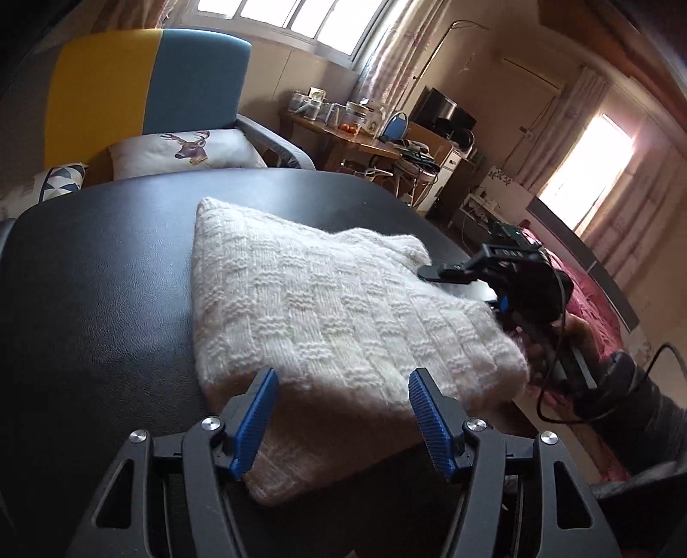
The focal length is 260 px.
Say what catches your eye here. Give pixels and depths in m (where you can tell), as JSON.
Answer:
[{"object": "white knitted sweater", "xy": [326, 309]}, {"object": "black table", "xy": [107, 300]}, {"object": "wooden desk", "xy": [366, 145], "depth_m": 1.061}, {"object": "deer cushion", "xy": [189, 148], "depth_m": 0.586}]

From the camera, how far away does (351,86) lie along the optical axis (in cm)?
127.8

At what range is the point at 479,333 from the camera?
0.186 metres

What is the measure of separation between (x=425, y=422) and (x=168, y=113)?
1036 millimetres

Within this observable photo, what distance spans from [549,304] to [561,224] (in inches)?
106.53

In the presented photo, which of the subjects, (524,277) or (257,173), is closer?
(524,277)

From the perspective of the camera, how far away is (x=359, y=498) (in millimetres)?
166

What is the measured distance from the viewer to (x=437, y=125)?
1975 mm

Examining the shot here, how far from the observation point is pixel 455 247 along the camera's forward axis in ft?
2.066

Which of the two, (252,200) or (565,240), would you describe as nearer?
(252,200)

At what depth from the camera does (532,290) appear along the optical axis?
0.197 meters

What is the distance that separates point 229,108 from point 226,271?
0.976 metres

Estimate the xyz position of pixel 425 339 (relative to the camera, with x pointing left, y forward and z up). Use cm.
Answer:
(-5.7, 17.8, -2.8)

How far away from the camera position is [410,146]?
5.114 ft

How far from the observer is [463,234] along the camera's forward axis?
7.917ft

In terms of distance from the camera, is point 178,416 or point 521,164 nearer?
point 178,416

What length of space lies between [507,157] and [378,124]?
1759 mm

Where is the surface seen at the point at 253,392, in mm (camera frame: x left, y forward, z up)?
(36, 96, -37)
